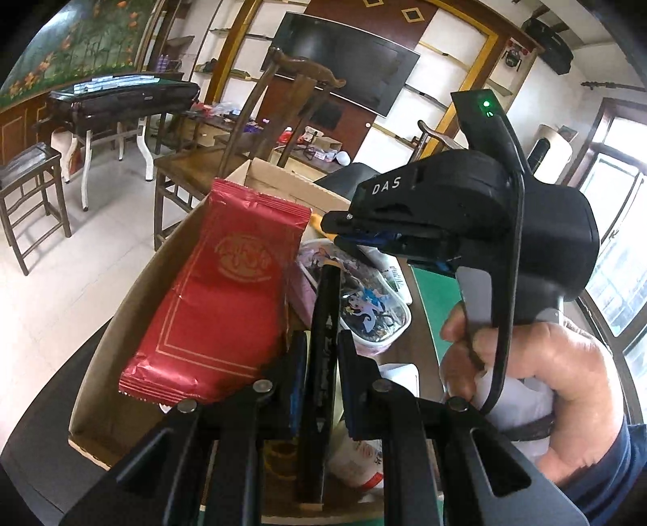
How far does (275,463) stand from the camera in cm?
10.1

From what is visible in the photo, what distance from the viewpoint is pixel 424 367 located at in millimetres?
176

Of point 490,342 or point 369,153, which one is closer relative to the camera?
point 490,342

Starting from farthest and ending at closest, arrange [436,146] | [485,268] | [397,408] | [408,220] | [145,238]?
[436,146] → [145,238] → [408,220] → [485,268] → [397,408]

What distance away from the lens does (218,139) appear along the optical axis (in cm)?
123.0

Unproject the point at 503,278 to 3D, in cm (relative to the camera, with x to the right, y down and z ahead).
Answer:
(7.1, 0.2, 7.9)

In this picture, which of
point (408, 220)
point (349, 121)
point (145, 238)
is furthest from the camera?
point (349, 121)

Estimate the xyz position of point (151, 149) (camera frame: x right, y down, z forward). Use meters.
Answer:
(-1.605, -1.153, 1.718)

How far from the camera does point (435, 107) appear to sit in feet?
5.34

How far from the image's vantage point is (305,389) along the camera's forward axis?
0.10 metres

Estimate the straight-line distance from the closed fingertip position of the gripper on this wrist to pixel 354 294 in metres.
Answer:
0.05

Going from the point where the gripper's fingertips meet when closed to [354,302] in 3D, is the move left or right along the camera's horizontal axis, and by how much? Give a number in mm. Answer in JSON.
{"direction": "right", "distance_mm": 22}

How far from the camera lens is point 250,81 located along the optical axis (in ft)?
6.13

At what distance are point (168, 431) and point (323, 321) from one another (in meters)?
0.09

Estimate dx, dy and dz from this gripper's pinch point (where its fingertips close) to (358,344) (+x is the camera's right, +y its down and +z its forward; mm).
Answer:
(23, 10, 20)

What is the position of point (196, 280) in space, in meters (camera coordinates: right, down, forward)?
(-0.064, 0.004, 0.115)

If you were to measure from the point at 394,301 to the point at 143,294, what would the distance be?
17.2 cm

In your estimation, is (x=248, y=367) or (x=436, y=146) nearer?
(x=248, y=367)

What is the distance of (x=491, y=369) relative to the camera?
0.271 feet

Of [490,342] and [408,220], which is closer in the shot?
[490,342]

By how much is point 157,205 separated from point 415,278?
111.9 centimetres

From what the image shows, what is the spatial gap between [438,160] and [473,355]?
0.09 m

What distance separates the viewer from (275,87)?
183.1 centimetres

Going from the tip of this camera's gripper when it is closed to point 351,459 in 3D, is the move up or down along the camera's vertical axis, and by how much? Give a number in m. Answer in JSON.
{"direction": "down", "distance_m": 0.057}

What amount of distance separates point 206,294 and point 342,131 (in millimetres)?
2277

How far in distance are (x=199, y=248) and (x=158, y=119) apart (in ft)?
8.52

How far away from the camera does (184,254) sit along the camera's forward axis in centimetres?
14.8
